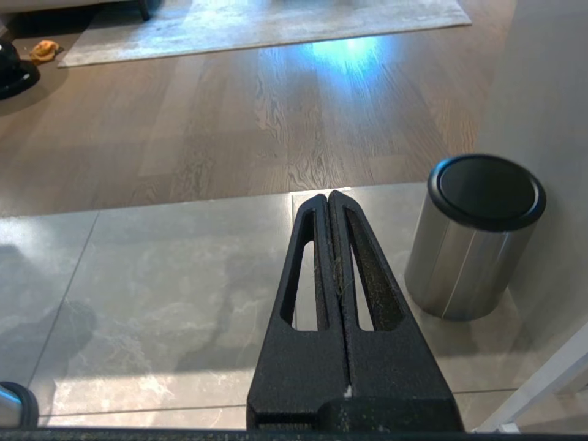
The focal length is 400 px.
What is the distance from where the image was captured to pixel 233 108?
148.5cm

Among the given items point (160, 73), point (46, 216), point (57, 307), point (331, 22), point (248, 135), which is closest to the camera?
point (57, 307)

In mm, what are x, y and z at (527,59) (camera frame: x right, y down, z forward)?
(454, -313, 758)

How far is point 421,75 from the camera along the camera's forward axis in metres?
1.521

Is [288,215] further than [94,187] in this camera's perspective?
No

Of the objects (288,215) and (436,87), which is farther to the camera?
(436,87)

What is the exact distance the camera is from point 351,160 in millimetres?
1231

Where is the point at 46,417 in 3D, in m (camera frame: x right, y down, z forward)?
(-0.503, 0.400, 0.792)

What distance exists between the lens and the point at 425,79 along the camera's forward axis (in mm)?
1499

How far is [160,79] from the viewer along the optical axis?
168.9cm

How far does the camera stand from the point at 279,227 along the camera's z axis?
1.072m

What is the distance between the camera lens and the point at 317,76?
62.26 inches

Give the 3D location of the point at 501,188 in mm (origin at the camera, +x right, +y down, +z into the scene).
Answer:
(377, -58, 708)

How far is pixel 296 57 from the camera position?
169.8 centimetres

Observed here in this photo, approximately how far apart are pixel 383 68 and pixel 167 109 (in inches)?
34.17

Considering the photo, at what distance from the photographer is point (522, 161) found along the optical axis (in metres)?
0.800

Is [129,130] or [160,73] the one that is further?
[160,73]

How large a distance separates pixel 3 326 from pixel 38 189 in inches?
19.70

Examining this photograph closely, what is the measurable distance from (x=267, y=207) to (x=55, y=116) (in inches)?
41.37

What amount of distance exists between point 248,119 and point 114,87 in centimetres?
68.6

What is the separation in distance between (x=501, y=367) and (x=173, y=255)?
80.7 cm

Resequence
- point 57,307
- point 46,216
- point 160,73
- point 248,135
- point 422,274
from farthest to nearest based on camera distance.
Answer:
point 160,73 → point 248,135 → point 46,216 → point 57,307 → point 422,274

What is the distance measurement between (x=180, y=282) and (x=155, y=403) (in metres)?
0.288
